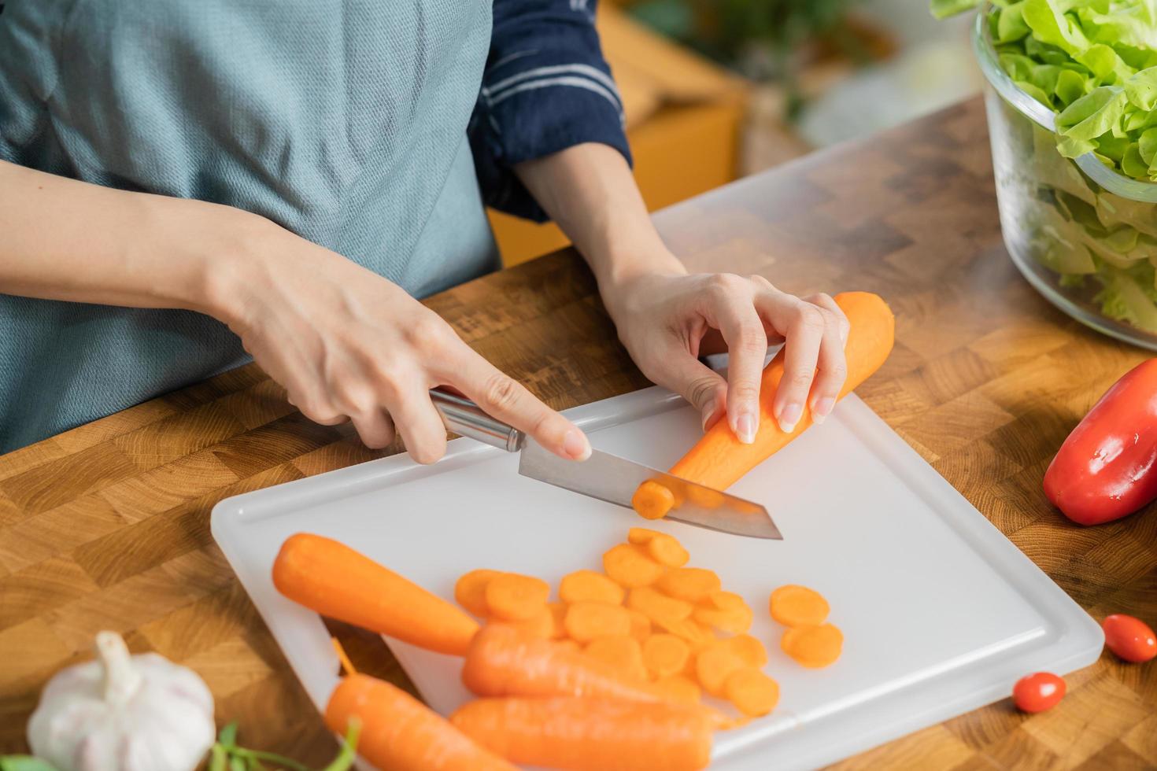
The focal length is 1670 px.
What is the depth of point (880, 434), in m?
0.89
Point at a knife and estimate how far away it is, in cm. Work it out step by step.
Pixel: (608, 475)
Edge pixels: (434, 406), (781, 537)
Size in pixels = √((781 - 434)² + (537 - 406)²) = 371 px
Real size ≈ 18.5 cm
Depth = focal length × real size / size in pixels = 1670 × 18.5 / 371 = 83.3 cm
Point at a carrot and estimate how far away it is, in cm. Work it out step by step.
Pixel: (743, 458)
Edge pixels: (637, 509), (891, 312)
Size in pixels = √((891 - 637)² + (509 - 312)²) = 321 px
Real size ≈ 16.7 cm
Depth = focal length × real size / size in pixels = 1670 × 16.7 / 321 = 86.9 cm
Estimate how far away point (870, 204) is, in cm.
108.4
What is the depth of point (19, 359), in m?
0.91
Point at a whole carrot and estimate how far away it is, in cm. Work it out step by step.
Pixel: (368, 595)
Edge pixels: (278, 554), (470, 640)
Size in pixels = √((470 - 278)² + (640 - 554)²) = 210 px
Real size ≈ 9.6 cm
Depth = focal length × real size / size in pixels = 1670 × 9.6 / 210 = 76.3 cm
